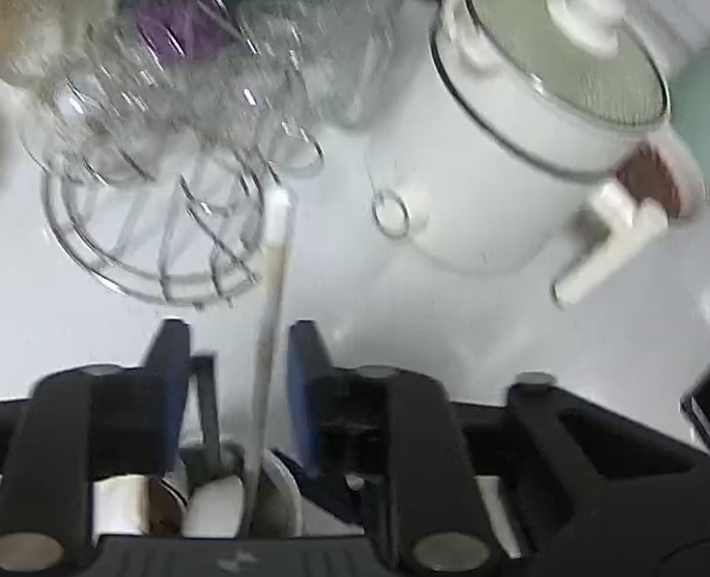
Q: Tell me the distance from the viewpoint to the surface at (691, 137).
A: ~72.5 centimeters
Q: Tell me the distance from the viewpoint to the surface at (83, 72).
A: ~39.4 centimeters
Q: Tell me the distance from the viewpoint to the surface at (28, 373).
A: ~39.1 centimeters
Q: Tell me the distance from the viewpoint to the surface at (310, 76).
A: ~47.2 centimeters
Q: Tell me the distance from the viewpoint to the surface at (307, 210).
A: ~53.4 centimeters
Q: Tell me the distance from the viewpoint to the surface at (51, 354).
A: ~40.3 centimeters
